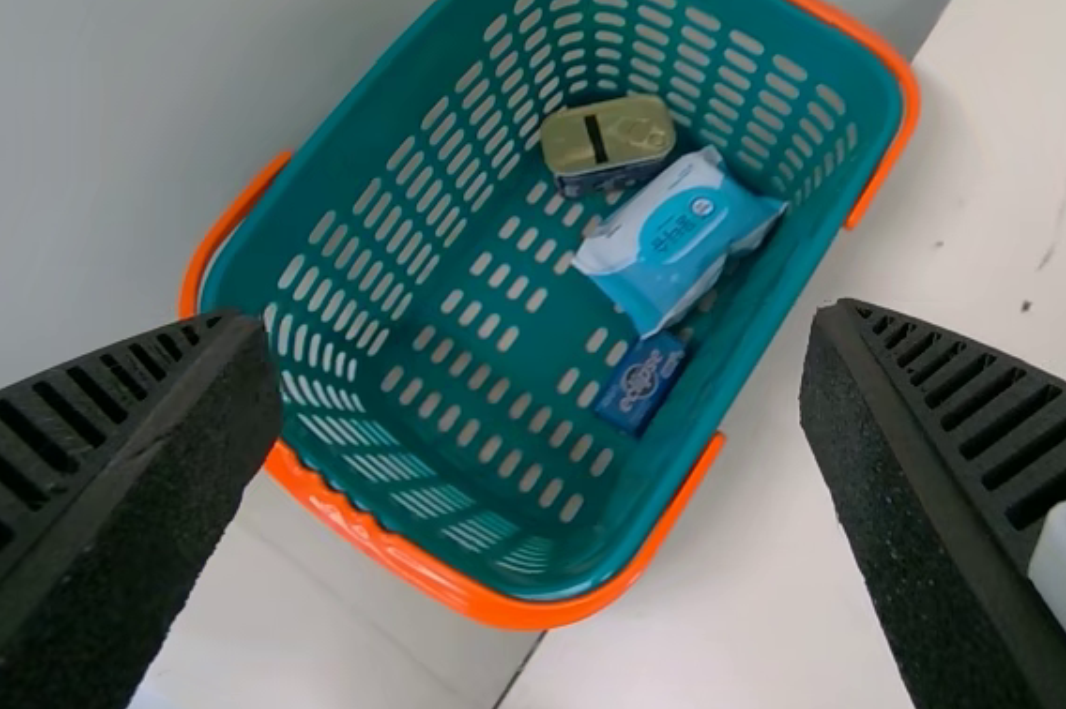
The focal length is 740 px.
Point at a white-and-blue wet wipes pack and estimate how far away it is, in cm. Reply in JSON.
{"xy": [680, 237], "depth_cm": 53.0}
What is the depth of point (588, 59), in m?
0.575
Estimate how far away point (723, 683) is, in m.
0.358
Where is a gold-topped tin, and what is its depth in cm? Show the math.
Position in the image: (609, 135)
Endpoints: (544, 157), (674, 131)
Span in the image = √((674 - 544)² + (157 - 131)²) = 133 px
True span ≈ 10.2 cm
Depth = focal length × true span / span in the image = 740 × 10.2 / 133 = 56.8 cm
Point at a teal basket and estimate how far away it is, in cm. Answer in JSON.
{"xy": [344, 120], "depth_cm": 40.1}
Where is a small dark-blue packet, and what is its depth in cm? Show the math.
Position in the image: (642, 383)
Endpoints: (614, 424), (672, 336)
Span in the image = √((672 - 614)² + (424 - 336)²) = 105 px
True span ≈ 7.5 cm
Depth = focal length × true span / span in the image = 740 × 7.5 / 105 = 52.9 cm
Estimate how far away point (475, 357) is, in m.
0.549
